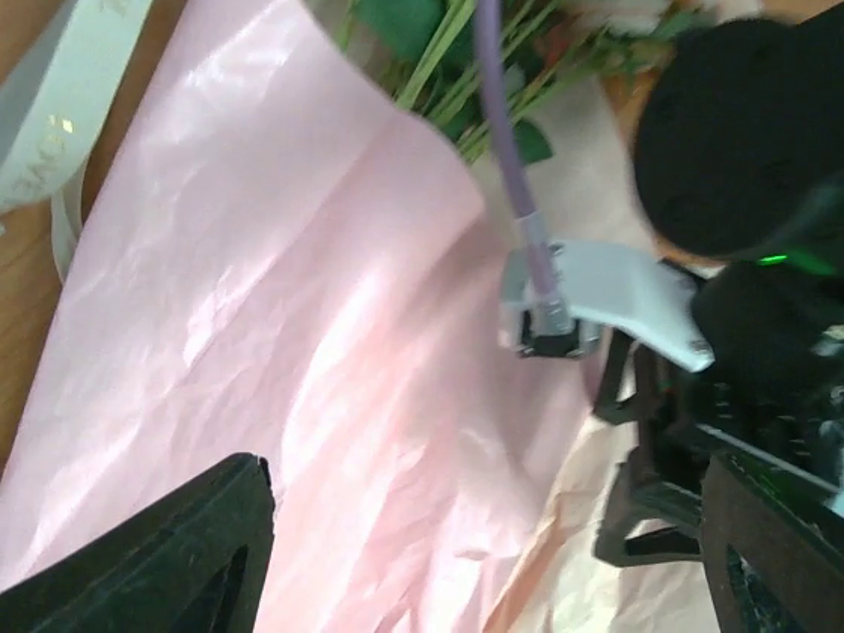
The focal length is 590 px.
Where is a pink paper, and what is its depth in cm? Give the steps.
Position in the image: (279, 293)
Edge pixels: (80, 245), (563, 460)
Size in pixels = √((563 - 80)² + (460 - 245)²) = 529 px
True size ≈ 25.0 cm
Depth = focal length · true size / size in pixels = 590 · 25.0 / 529 = 27.9 cm
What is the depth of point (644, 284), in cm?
21.8
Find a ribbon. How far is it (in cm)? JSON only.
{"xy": [58, 94], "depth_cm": 23.2}
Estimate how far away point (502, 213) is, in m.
0.324
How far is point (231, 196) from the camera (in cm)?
26.9
